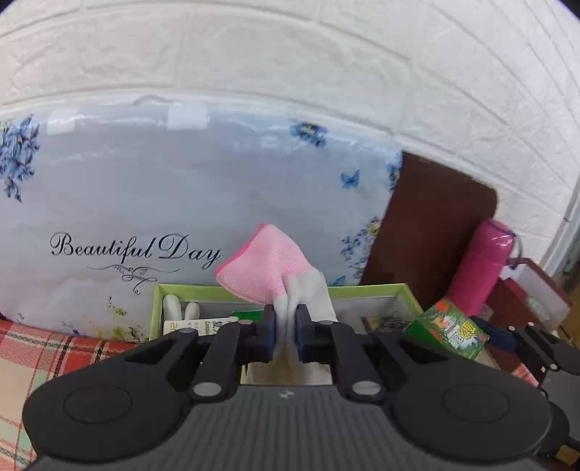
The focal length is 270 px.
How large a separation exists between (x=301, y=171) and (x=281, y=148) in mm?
26

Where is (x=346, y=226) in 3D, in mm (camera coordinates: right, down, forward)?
(57, -18, 252)

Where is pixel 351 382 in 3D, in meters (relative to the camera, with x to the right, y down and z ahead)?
(0.017, 0.036, 0.062)

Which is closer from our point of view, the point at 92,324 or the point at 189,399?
the point at 189,399

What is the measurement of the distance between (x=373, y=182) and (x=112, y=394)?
9.39 inches

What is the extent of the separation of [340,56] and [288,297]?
196 mm

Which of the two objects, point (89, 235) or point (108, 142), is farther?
point (89, 235)

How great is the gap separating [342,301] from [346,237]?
0.079 meters

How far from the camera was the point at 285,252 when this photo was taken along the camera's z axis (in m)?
0.183

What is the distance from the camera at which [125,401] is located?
0.048 meters

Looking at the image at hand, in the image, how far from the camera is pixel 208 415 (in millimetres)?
52

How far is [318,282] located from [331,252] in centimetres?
9.6

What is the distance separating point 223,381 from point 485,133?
374 mm

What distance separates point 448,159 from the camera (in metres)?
0.263

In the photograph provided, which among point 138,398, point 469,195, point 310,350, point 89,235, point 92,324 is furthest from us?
point 469,195

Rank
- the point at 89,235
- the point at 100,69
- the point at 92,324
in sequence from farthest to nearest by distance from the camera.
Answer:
the point at 92,324
the point at 89,235
the point at 100,69

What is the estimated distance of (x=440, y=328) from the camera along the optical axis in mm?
181

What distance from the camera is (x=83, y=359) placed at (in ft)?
0.733

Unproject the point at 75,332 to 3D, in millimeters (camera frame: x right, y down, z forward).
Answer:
(-266, 110, 251)

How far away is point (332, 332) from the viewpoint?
0.318 ft

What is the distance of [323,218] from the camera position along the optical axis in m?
0.240

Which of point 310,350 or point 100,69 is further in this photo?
point 100,69

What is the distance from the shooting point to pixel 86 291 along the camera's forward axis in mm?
223
